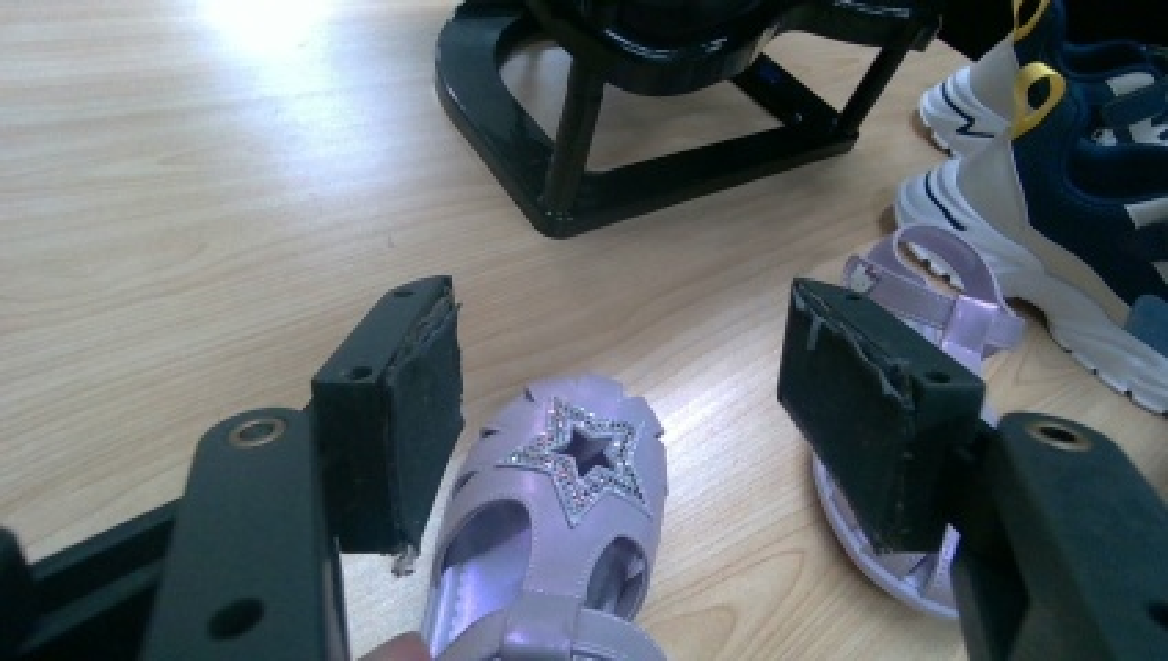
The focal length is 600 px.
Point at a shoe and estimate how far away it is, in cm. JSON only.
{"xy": [549, 535], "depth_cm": 15.6}
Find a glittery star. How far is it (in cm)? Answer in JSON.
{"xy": [585, 444], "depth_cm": 18.4}
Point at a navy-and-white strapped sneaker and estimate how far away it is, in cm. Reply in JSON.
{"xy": [1053, 199], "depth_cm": 30.6}
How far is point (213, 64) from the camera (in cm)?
33.1
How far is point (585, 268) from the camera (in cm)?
29.7
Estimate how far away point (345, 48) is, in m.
0.367
